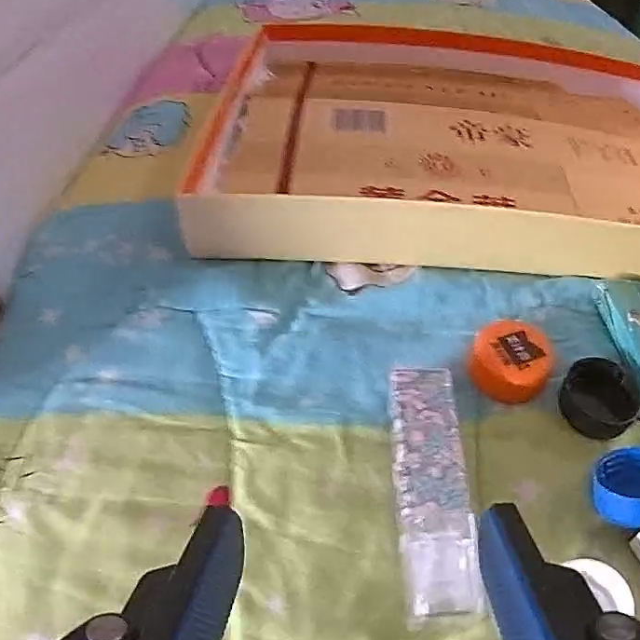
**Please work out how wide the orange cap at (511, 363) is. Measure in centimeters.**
It measures about 2.9 cm.

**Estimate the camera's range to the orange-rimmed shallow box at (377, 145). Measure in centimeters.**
Maybe 29.0 cm.

